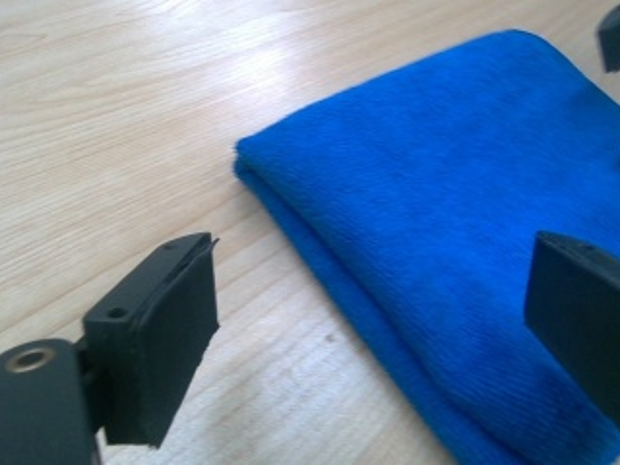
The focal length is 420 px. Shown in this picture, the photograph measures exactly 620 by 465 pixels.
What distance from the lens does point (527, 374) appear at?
107mm

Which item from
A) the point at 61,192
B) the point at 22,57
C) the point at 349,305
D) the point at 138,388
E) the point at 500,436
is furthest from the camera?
the point at 22,57

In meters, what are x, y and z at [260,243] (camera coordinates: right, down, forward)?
(-0.018, 0.004, 0.154)

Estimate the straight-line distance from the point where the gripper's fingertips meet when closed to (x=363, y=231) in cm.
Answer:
1.5

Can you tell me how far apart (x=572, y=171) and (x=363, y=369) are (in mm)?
111

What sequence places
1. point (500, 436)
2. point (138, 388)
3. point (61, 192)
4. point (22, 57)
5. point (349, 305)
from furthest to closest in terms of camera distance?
1. point (22, 57)
2. point (61, 192)
3. point (349, 305)
4. point (500, 436)
5. point (138, 388)

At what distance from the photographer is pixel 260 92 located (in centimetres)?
20.2

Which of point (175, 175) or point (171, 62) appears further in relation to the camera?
point (171, 62)

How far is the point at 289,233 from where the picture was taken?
147 mm

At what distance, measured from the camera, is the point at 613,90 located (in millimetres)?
212

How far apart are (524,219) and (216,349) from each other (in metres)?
0.113

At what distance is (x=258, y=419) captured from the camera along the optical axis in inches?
4.73

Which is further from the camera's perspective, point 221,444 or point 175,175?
point 175,175

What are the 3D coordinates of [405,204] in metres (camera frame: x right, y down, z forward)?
(0.032, -0.009, 0.139)

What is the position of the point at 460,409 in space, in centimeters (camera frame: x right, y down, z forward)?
(4.0, 4.7, 10.9)

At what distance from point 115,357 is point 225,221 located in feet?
0.319

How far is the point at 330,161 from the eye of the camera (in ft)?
0.465

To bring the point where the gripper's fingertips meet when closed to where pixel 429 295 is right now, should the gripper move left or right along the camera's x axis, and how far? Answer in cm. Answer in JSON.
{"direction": "right", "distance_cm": 2.0}

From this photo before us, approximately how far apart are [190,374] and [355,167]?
87 mm

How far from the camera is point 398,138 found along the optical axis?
0.155 m

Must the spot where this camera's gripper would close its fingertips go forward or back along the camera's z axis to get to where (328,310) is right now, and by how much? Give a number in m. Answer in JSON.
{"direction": "forward", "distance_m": 0.027}

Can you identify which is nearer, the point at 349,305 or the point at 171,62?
the point at 349,305

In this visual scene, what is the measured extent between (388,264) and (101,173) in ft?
0.398

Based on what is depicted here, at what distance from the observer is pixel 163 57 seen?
0.707 feet

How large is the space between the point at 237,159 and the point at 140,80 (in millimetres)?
84

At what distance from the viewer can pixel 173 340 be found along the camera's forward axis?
0.247ft

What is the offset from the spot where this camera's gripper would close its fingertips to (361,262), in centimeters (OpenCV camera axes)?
(0.1, 0.1, 1.1)
